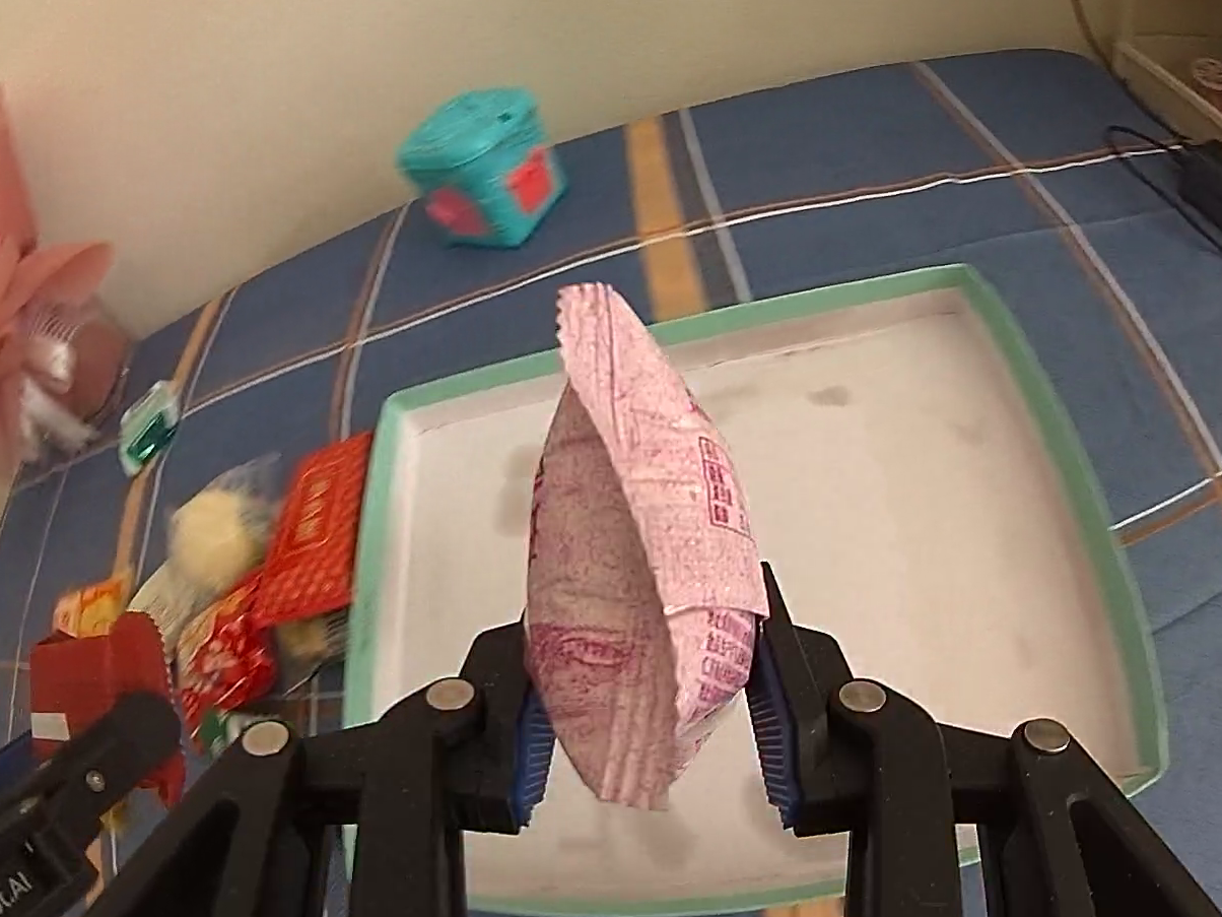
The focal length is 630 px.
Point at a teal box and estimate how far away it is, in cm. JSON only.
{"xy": [481, 162], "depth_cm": 33.8}
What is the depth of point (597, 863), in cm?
18.2
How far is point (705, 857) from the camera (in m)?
0.18
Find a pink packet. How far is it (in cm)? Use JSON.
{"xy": [645, 561], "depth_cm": 8.0}
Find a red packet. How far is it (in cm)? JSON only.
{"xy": [307, 579], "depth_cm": 24.4}
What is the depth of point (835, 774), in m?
0.07
